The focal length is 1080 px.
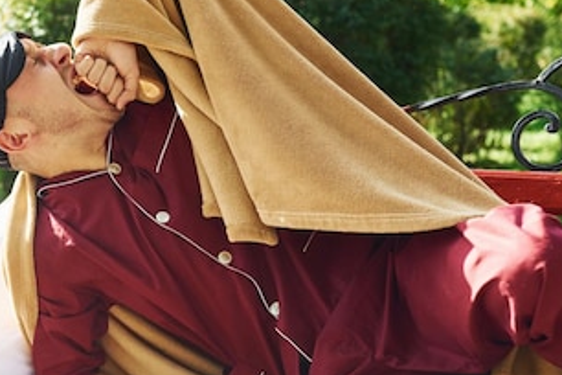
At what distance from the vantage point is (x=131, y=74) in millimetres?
2595

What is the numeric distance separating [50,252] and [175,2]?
0.69m

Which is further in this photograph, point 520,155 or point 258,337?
point 520,155

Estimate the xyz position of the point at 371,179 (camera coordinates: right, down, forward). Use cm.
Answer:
(20, -2, 238)

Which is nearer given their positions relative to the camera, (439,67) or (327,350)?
(327,350)

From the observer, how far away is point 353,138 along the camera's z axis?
8.10ft

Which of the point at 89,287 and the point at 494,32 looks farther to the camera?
the point at 494,32

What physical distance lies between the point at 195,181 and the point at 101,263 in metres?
0.31

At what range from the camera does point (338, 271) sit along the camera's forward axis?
8.28 ft

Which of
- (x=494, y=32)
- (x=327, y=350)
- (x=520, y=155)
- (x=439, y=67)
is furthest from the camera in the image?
(x=494, y=32)

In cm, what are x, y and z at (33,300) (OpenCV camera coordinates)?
(-63, 29, 271)

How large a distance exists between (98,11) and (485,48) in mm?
7512

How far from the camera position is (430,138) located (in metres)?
2.59

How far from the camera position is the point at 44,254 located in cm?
268

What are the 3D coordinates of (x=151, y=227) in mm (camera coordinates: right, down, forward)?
(-323, 98, 2685)

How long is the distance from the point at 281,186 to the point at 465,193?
407 millimetres

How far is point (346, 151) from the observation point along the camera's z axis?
244 cm

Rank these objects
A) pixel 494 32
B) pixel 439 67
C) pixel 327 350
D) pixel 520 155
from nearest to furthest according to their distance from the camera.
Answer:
pixel 327 350, pixel 520 155, pixel 439 67, pixel 494 32

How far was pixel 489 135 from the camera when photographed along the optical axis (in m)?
10.4

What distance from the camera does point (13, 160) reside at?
2687 mm

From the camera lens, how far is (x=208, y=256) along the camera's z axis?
2.64m

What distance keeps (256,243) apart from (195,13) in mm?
563

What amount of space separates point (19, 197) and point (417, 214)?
1110 millimetres
